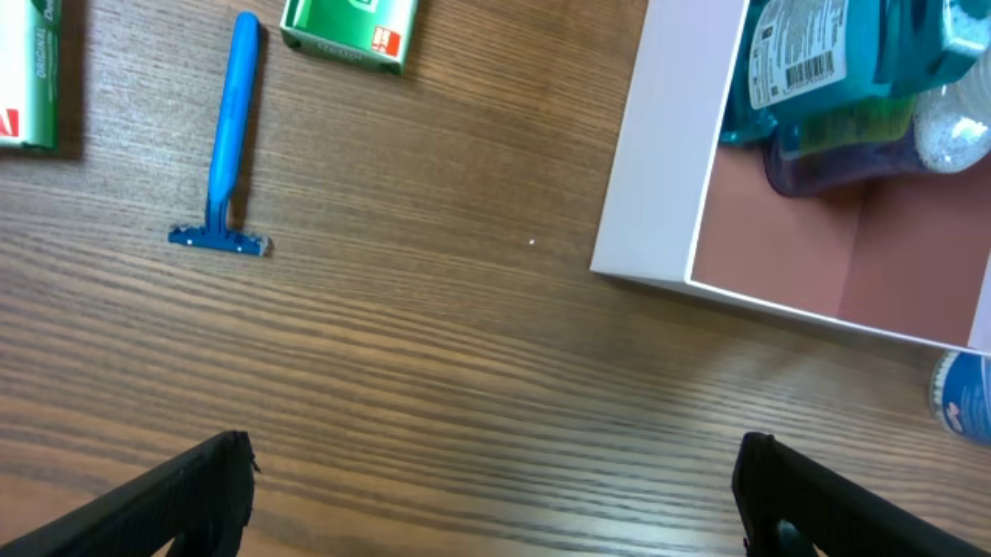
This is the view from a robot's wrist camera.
Sweeping your eyes across this photo in one direction, from which side, left or right, should you start so that the blue razor located at (211, 237) is seen before the green packet located at (33, 121)?
Answer:
right
Starting at the blue razor located at (211, 237) in the picture, which horizontal direction leads toward the green packet located at (33, 121), right or left?
Answer:
left
